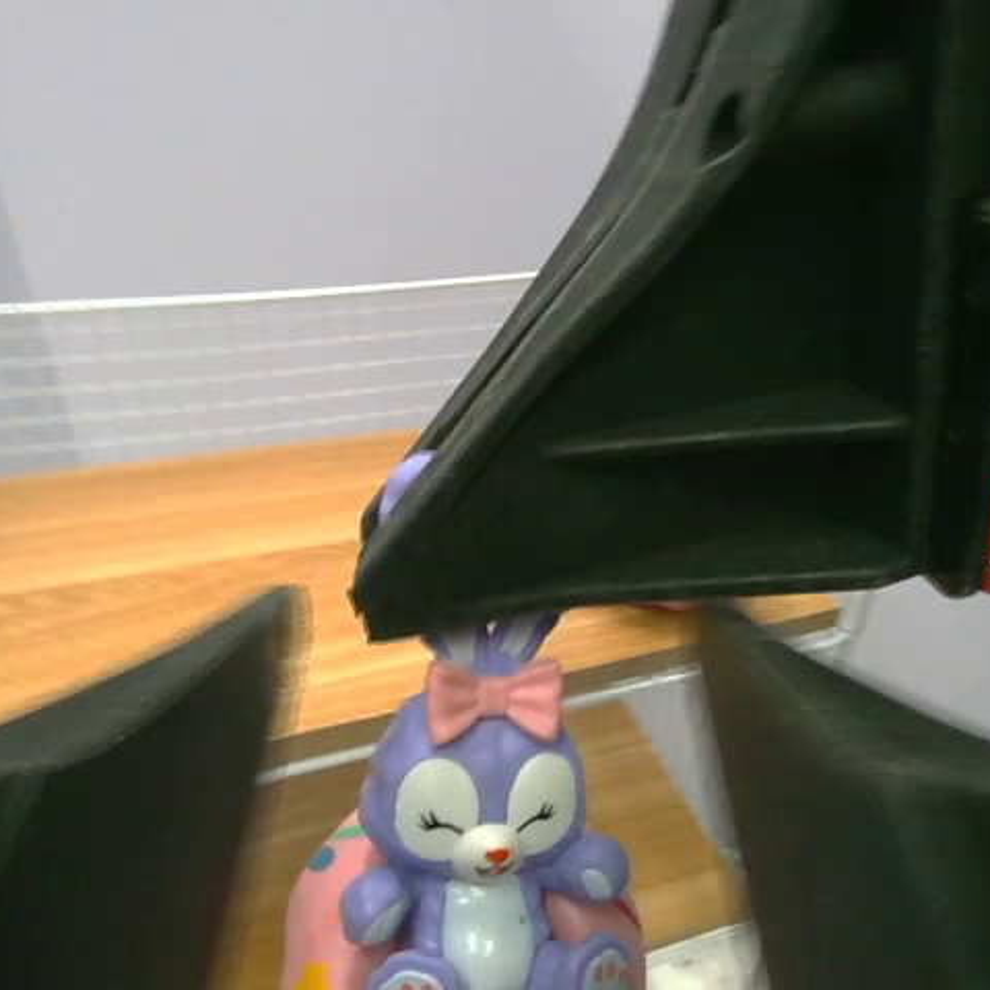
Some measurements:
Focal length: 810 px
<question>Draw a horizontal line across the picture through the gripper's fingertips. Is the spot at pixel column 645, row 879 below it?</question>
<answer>yes</answer>
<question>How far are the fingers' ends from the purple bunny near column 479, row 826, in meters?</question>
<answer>~0.041 meters</answer>
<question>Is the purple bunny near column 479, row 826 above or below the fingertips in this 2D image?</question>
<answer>below</answer>
